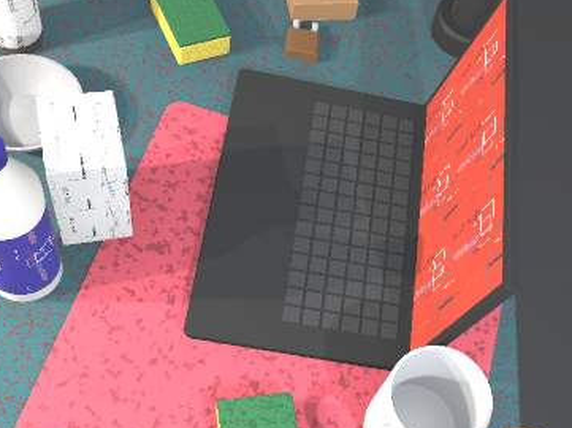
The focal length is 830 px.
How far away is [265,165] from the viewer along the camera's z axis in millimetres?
861

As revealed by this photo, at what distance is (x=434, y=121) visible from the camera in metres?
0.876

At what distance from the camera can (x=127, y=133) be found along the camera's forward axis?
34.55 inches

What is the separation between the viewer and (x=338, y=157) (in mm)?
876

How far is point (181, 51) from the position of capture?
911 millimetres

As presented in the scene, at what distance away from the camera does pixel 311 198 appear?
84.6 centimetres

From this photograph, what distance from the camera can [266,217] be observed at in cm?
83.0

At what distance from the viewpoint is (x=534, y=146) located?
1.930m
